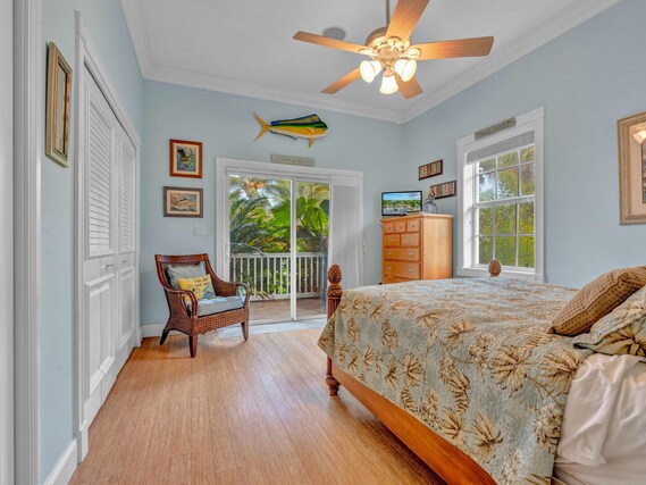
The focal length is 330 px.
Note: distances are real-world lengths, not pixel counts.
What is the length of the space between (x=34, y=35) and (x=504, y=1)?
9.79ft

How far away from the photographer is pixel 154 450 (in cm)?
166

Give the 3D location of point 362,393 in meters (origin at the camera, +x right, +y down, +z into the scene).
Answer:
(0.23, 0.85, 1.86)

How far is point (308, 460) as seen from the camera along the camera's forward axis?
155 cm

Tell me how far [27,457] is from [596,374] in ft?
5.61

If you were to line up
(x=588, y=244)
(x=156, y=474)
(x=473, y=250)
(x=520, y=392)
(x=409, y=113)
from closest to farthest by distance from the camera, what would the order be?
(x=520, y=392), (x=156, y=474), (x=588, y=244), (x=473, y=250), (x=409, y=113)

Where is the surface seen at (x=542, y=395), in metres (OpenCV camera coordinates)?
(0.59, 0.41, 0.88)

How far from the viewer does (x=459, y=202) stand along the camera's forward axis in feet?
12.5

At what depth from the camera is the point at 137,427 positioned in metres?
1.86

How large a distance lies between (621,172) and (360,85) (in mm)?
2730

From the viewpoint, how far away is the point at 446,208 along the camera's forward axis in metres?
4.04

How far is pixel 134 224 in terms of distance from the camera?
10.7 feet

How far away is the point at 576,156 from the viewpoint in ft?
8.68

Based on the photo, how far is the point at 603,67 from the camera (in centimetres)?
244

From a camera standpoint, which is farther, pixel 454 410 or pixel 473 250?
pixel 473 250

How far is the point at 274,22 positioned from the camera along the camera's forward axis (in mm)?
2861

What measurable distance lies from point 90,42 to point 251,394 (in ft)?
7.29

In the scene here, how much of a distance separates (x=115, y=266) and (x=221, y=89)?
8.04 feet

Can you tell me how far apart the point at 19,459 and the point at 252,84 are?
3.85 m

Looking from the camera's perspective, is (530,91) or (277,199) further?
(277,199)

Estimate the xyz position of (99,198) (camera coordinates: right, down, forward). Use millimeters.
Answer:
(-1382, -275, 2121)

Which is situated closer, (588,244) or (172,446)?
(172,446)

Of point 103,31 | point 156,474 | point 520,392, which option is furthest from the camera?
point 103,31
